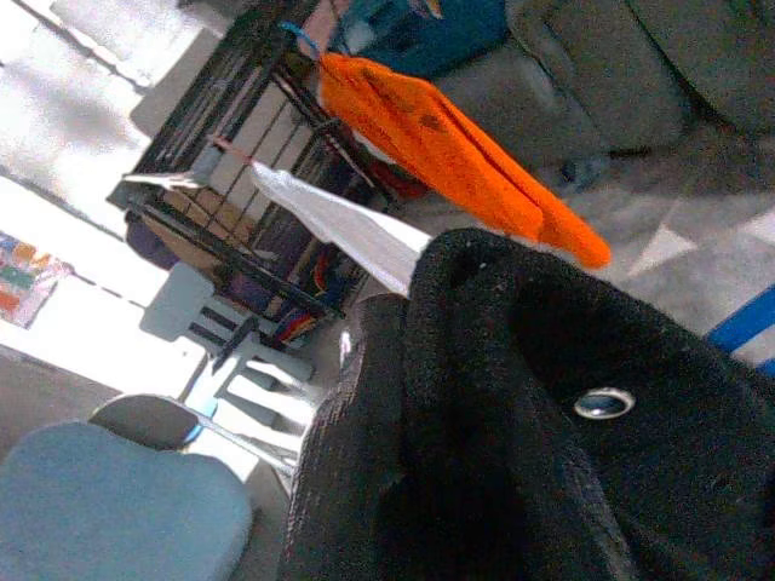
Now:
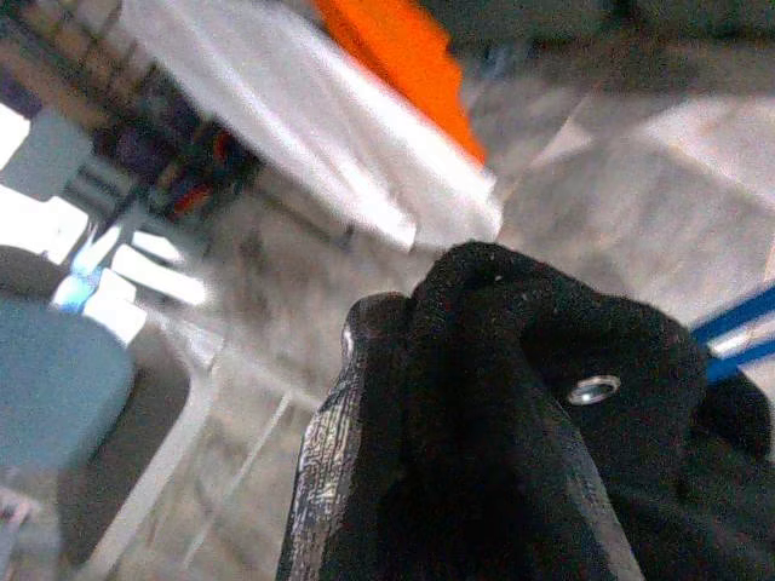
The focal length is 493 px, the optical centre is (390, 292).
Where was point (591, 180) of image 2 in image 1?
[699, 287]
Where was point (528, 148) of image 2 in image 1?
[623, 257]
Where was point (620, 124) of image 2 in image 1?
[721, 225]
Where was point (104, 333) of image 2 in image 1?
[225, 475]
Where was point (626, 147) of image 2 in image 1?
[733, 249]
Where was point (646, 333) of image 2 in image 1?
on the gripper
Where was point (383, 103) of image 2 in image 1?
hidden
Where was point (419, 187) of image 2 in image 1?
hidden
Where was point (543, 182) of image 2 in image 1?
[644, 291]
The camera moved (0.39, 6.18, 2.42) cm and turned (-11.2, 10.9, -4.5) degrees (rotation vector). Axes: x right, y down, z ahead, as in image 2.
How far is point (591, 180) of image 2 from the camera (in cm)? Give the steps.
In image 1: (699, 287)
Lens distortion: small
Corrected for the turn = (699, 287) rotated by (11.2, -10.9, 4.5) degrees = (588, 213)
Parallax in y = 213 − 180 = 33 px
Pixels from centre = 213 − 292 = -79 px
Depth = (focal length × move down − pixels from centre × move ahead) ÷ parallax = (493 × 6.18 − (-79) × 2.42) ÷ 33 = (3046.74 − (-191.18)) ÷ 33 = 3237.92 ÷ 33 = 98.1 cm
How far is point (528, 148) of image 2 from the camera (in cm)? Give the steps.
In image 1: (623, 257)
Lens distortion: small
Corrected for the turn = (623, 257) rotated by (11.2, -10.9, 4.5) degrees = (527, 178)
Parallax in y = 178 − 148 = 30 px
Pixels from centre = 178 − 292 = -114 px
Depth = (focal length × move down − pixels from centre × move ahead) ÷ parallax = (493 × 6.18 − (-114) × 2.42) ÷ 30 = (3046.74 − (-275.88)) ÷ 30 = 3322.62 ÷ 30 = 110.8 cm
